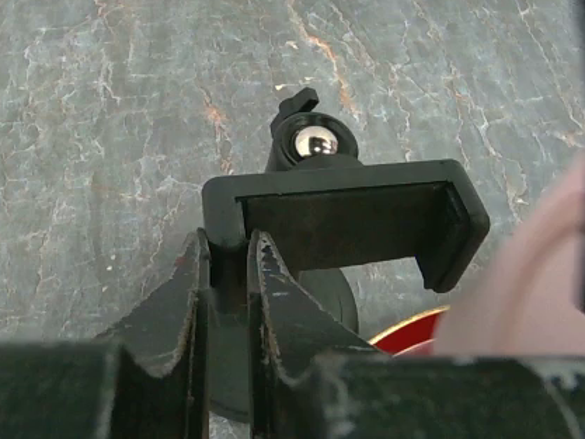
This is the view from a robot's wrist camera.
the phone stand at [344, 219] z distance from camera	149 mm.
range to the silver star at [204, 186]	No silver star in this image.
